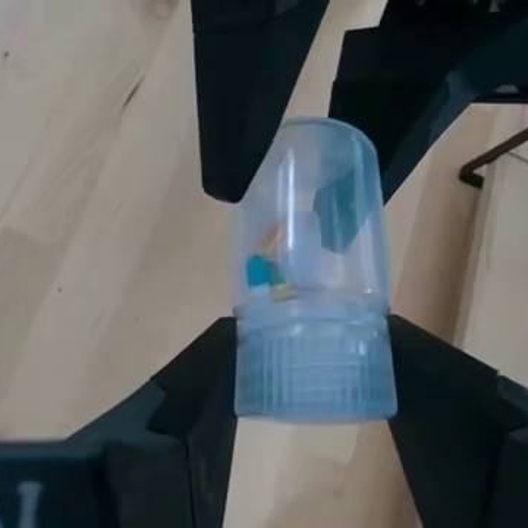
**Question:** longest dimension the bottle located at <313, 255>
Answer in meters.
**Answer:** 0.062 m or so.

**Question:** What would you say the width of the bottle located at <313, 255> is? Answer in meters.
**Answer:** 0.031 m wide.

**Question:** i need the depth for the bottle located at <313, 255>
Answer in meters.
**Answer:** It's roughly 0.090 m from the lens.

